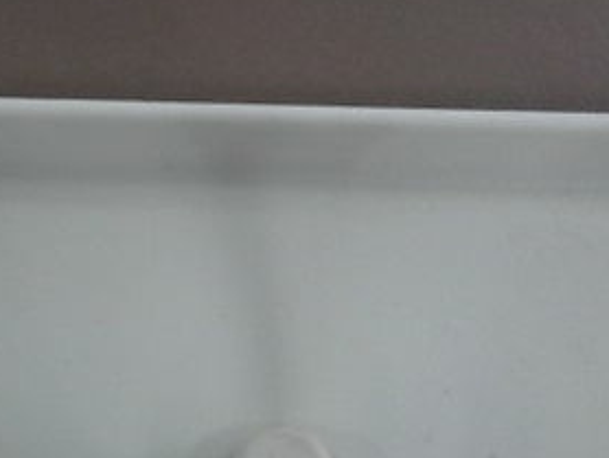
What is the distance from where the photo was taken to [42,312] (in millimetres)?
166

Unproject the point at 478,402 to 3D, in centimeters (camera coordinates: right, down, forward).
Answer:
(2.8, 2.8, 17.3)

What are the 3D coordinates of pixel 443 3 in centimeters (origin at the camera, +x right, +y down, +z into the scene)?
(2.5, -4.1, 18.5)

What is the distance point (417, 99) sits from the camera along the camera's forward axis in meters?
0.182

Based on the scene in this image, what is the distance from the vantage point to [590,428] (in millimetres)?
175

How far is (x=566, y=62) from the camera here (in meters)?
0.186

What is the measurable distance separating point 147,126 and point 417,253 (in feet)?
0.165

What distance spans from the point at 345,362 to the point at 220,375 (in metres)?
0.021

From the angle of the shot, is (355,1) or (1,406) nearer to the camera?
(1,406)

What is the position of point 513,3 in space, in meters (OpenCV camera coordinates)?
(0.037, -0.041, 0.187)

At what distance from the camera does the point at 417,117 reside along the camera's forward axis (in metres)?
0.172

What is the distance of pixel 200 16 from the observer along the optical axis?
0.179 m

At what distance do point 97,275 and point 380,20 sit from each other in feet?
0.221

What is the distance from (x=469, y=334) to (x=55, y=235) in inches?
2.80

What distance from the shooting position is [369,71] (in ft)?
0.595

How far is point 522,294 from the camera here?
0.580ft

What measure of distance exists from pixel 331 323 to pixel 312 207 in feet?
0.065

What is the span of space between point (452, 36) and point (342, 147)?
31mm

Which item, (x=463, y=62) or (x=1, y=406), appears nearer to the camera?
(x=1, y=406)

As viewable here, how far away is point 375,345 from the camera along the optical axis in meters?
0.172
